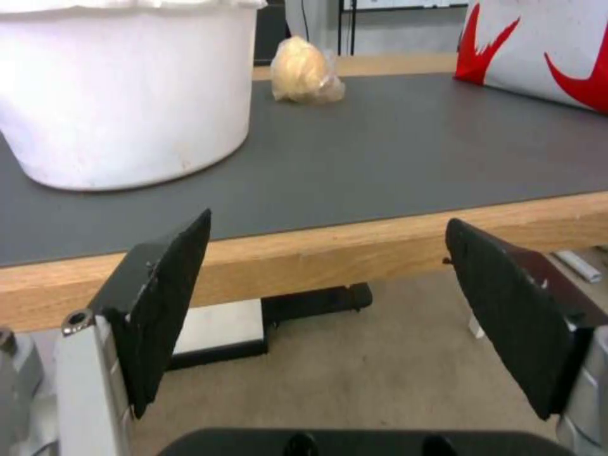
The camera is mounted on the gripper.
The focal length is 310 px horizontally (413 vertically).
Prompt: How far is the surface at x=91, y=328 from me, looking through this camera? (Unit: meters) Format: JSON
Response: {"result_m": 0.072}

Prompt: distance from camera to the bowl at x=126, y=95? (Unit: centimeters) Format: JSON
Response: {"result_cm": 20.3}

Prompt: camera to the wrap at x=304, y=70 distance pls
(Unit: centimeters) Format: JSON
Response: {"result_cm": 38.9}

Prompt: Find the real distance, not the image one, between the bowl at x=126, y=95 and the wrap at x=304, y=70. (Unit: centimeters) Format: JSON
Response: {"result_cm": 23.6}

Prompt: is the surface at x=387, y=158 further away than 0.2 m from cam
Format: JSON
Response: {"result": true}

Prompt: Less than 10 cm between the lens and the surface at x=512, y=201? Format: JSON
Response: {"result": false}

